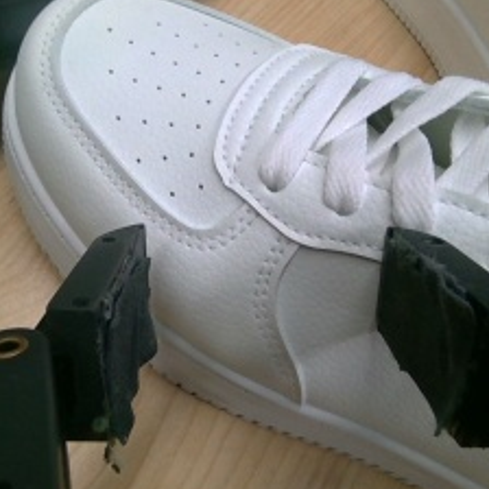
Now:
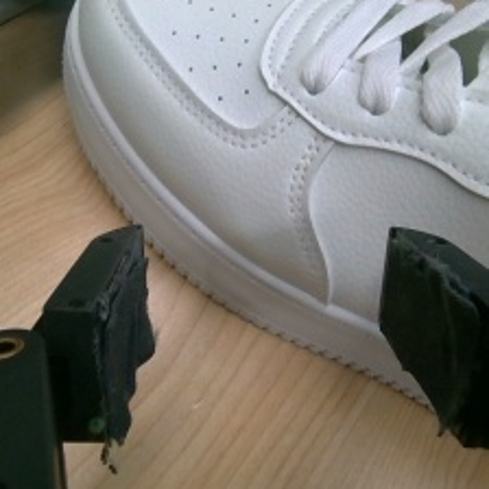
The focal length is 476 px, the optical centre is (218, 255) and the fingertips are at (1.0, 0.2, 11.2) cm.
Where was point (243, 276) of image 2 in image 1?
[211, 375]
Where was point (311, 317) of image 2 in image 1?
[285, 414]
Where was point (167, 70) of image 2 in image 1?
[111, 163]
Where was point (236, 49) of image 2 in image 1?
[188, 136]
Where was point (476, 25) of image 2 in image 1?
[446, 108]
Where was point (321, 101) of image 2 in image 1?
[283, 200]
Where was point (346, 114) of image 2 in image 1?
[310, 215]
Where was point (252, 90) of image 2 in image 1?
[206, 185]
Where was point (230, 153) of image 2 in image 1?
[187, 256]
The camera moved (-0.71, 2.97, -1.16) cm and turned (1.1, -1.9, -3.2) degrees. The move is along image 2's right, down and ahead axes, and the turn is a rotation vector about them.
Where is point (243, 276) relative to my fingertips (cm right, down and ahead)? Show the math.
In image 1: (211, 375)
Lens distortion: small
With the camera's turn undone = (211, 375) rotated by (-1.1, 1.9, 3.2) degrees = (220, 385)
Parallax in y = 385 − 276 = 109 px
Pixels from centre = 385 − 255 = 130 px
Depth = (focal length × move down − pixels from centre × move ahead) / parallax = (476 × 2.97 − 130 × (-1.16)) / 109 = (1413.72 − (-150.8)) / 109 = 1564.52 / 109 = 14.4 cm
Right of the camera = (x − centre x) × depth / focal length = (243 − 218) × 14.4 / 476 = 0.8 cm
Down from the camera = (y − centre y) × depth / focal length = (276 − 255) × 14.4 / 476 = 0.6 cm
From the fingertips = (right, down, depth) − fingertips = (0.8, 0.6, 14.4) − (1.0, 0.2, 11.2) = (-0.2, 0.4, 3.2) cm
Is that point where the fingertips would close? no
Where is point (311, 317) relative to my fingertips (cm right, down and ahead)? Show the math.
In image 1: (285, 414)
Lens distortion: small
With the camera's turn undone = (285, 414) rotated by (-1.1, 1.9, 3.2) degrees = (292, 429)
Parallax in y = 429 − 317 = 112 px
Pixels from centre = 429 − 255 = 174 px
Depth = (focal length × move down − pixels from centre × move ahead) / parallax = (476 × 2.97 − 174 × (-1.16)) / 112 = (1413.72 − (-201.84)) / 112 = 1615.56 / 112 = 14.4 cm
Right of the camera = (x − centre x) × depth / focal length = (311 − 218) × 14.4 / 476 = 2.8 cm
Down from the camera = (y − centre y) × depth / focal length = (317 − 255) × 14.4 / 476 = 1.9 cm
From the fingertips = (right, down, depth) − fingertips = (2.8, 1.9, 14.4) − (1.0, 0.2, 11.2) = (1.8, 1.7, 3.2) cm
Is that point where the fingertips would close? no
